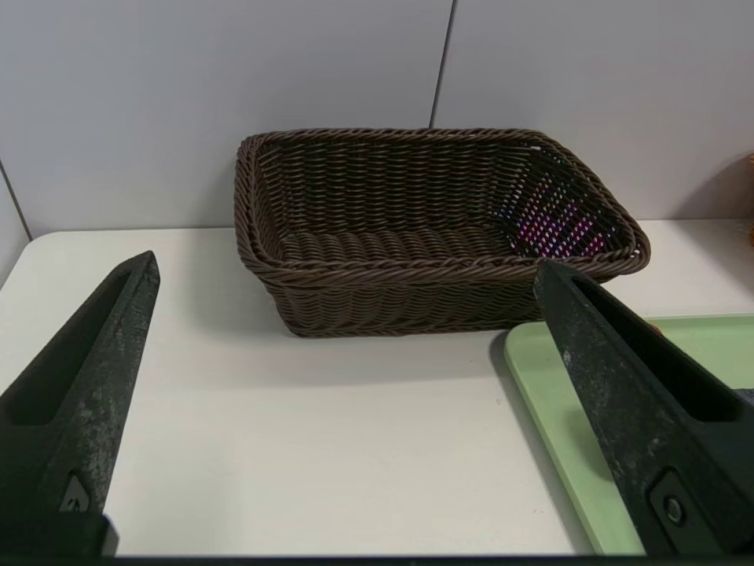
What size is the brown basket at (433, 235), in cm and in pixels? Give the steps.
Physical size: about 29.4 cm
Edge pixels: (236, 235), (639, 226)
Apparent size = sqrt((639 - 236)^2 + (235 - 226)^2) = 403 px
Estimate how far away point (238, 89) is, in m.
0.439
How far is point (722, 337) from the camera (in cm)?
42.2
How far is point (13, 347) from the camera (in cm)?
40.5
